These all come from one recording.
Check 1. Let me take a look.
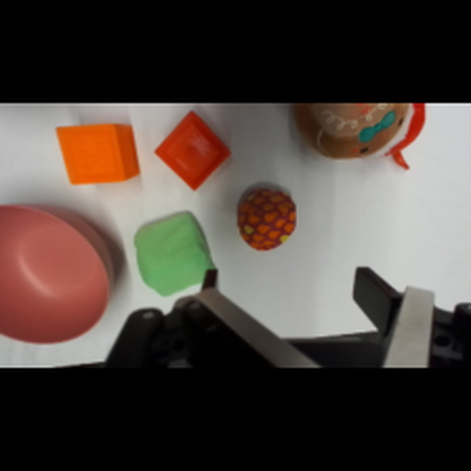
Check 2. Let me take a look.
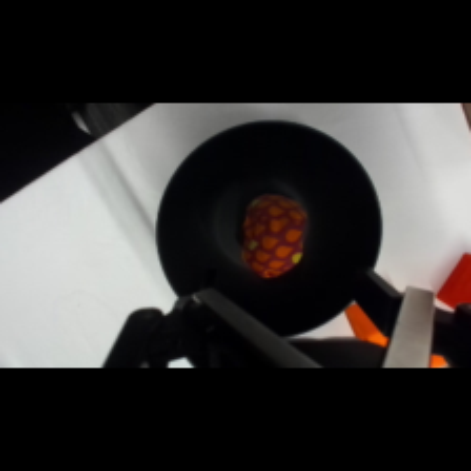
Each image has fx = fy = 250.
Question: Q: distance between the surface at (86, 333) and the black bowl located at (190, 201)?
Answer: 203 millimetres.

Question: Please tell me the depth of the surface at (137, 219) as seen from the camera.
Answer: 262 millimetres.

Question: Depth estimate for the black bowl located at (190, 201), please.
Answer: 227 millimetres.

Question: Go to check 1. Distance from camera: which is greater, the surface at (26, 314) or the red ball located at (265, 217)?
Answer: The surface at (26, 314).

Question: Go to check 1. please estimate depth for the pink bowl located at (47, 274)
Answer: 339 millimetres.

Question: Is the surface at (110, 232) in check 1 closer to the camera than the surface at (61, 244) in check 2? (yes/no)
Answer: No.

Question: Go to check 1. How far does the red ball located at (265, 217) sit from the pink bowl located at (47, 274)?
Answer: 301 millimetres.

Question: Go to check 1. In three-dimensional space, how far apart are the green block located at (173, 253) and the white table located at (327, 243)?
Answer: 201 millimetres.

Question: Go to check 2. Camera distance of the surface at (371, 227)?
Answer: 199 millimetres.

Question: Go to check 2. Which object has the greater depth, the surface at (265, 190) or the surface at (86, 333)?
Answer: The surface at (86, 333).

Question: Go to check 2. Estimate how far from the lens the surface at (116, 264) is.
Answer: 273 millimetres.

